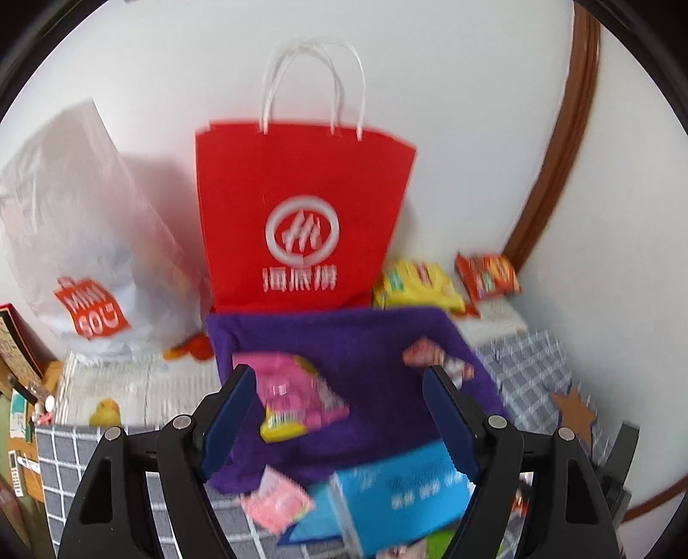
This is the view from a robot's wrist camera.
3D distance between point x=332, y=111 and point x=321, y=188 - 0.133 metres.
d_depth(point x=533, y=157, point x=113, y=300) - 0.208 metres.
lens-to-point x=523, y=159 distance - 0.418 metres.
